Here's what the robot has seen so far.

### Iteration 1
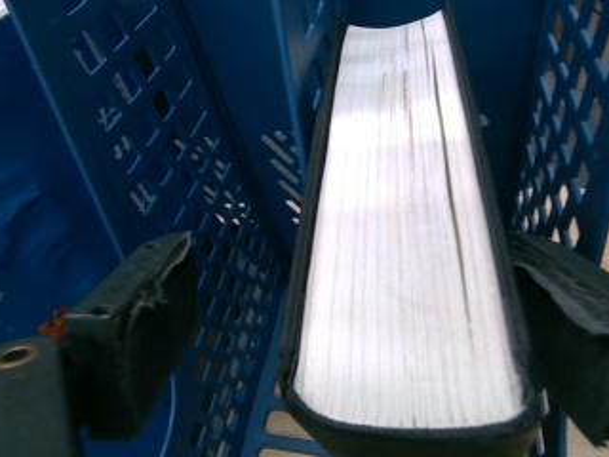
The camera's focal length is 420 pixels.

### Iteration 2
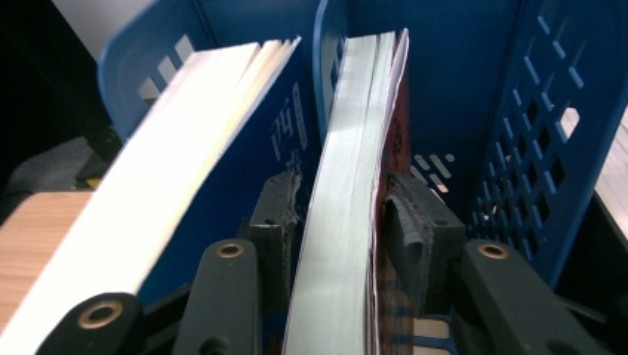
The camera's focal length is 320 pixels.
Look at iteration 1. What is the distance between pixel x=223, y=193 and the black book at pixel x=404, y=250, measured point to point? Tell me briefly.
6.9 inches
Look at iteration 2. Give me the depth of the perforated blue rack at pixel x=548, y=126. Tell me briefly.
Estimated at 4.9 inches.
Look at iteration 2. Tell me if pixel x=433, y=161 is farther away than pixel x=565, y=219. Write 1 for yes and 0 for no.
1
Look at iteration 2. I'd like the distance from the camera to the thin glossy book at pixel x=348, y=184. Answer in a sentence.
I'd estimate 3.6 inches.
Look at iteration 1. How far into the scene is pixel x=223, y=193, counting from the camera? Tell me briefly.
Looks like 9.6 inches.
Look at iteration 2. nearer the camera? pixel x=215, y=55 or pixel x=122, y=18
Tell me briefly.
Pixel x=215, y=55.
